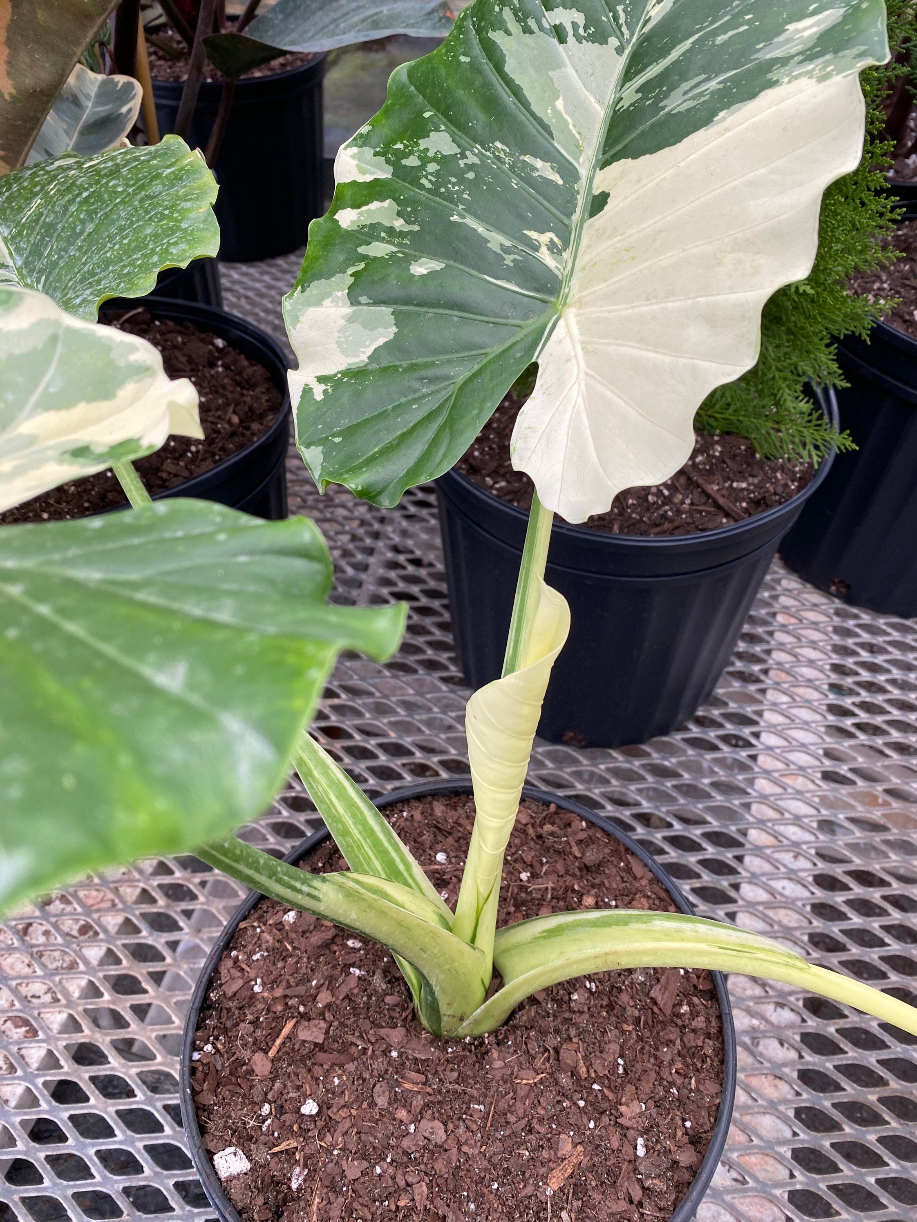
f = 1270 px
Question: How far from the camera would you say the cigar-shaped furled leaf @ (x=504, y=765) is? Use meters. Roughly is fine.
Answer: 0.50 meters

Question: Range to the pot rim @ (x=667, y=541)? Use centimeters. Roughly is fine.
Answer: 70 centimeters

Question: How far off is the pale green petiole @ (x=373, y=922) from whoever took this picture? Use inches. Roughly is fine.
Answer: 19 inches

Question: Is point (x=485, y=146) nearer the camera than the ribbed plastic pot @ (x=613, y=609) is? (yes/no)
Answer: Yes

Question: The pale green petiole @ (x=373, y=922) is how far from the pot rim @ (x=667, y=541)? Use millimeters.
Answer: 304 millimeters

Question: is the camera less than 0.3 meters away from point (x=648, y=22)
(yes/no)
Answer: No

